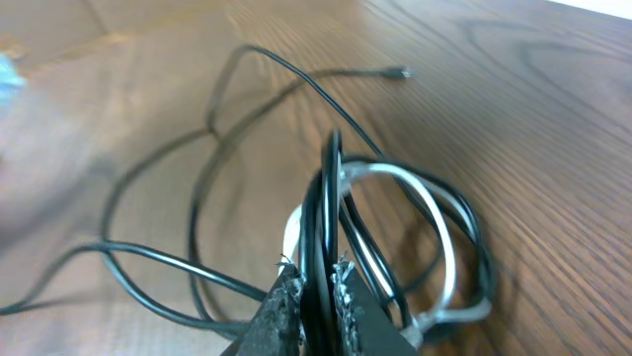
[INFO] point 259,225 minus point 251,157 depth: -0.061m
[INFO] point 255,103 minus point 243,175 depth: 0.085m
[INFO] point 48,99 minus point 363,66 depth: 0.179m
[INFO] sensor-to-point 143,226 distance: 0.271m
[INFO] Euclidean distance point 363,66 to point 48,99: 0.548m
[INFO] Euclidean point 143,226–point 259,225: 0.108m
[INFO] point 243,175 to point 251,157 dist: 0.024m
